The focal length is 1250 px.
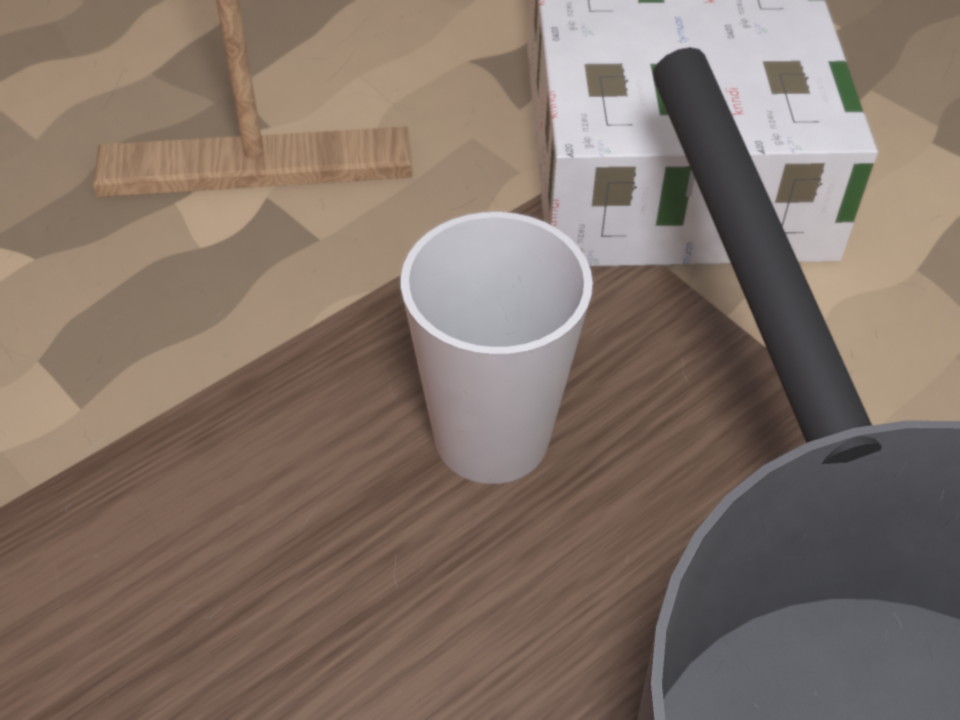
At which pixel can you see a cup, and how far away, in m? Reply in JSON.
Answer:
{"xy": [494, 305], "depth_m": 0.517}

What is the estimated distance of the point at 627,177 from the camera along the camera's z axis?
1.838 ft

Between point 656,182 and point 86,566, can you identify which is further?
point 656,182

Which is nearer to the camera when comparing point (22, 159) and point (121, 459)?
point (121, 459)

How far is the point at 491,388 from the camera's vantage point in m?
0.462

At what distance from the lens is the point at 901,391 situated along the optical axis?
1.839 ft

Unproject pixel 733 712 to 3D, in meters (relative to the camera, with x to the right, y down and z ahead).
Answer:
(0.094, 0.130, 0.460)

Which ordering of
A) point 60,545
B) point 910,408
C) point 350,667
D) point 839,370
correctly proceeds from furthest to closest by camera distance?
point 910,408, point 60,545, point 350,667, point 839,370

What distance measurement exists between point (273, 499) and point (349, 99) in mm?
259

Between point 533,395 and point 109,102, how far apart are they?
13.41 inches

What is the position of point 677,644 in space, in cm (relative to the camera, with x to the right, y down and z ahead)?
(6.8, 9.8, 43.1)

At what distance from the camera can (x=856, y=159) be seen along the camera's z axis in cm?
55.7

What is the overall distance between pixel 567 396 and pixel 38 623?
0.238 m

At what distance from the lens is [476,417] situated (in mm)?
481

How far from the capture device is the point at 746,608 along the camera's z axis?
1.546 feet

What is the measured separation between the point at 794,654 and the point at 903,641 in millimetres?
43

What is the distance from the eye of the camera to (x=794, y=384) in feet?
1.373

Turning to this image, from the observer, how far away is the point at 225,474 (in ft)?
1.733
